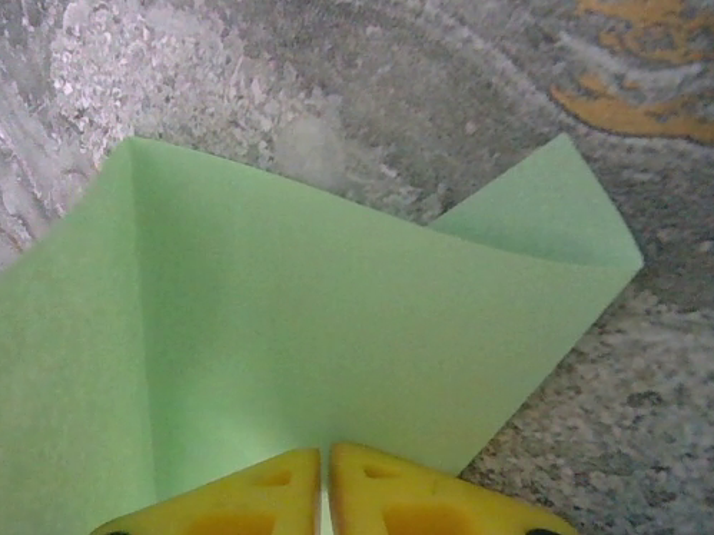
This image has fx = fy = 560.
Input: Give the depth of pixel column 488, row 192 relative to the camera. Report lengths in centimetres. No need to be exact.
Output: ~6 centimetres
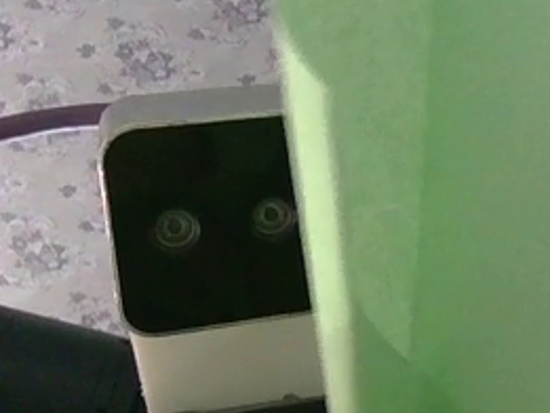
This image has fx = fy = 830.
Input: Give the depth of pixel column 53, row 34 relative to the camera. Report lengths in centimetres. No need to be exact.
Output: ~66 centimetres
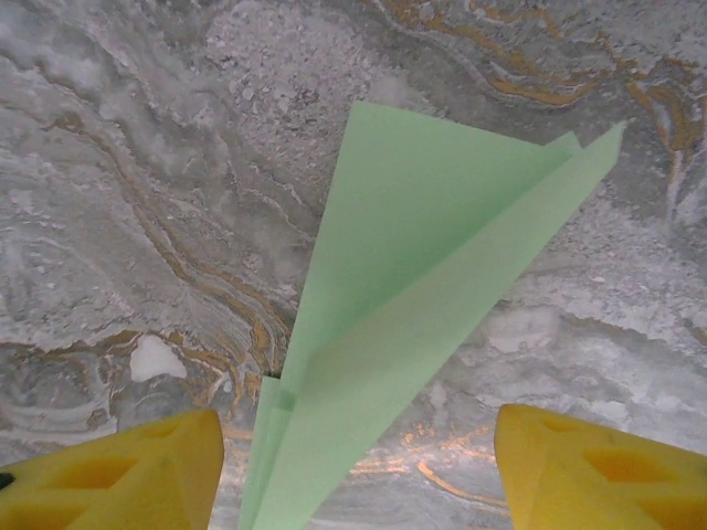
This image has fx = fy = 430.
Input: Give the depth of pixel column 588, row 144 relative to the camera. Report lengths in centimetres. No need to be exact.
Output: ~14 centimetres
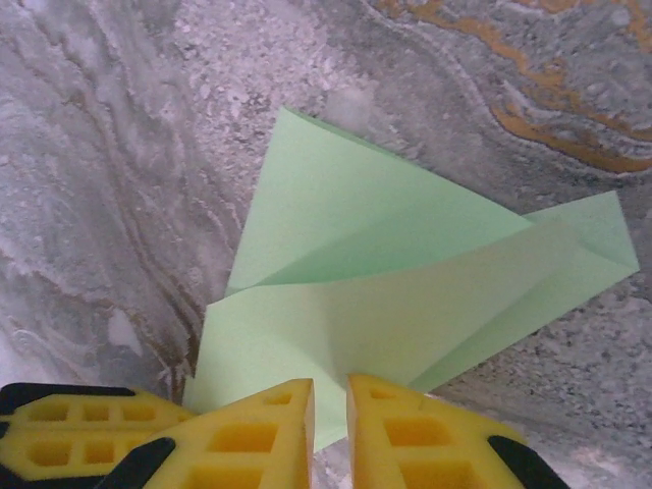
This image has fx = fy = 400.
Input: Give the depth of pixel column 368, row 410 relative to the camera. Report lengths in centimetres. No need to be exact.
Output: ~7 centimetres
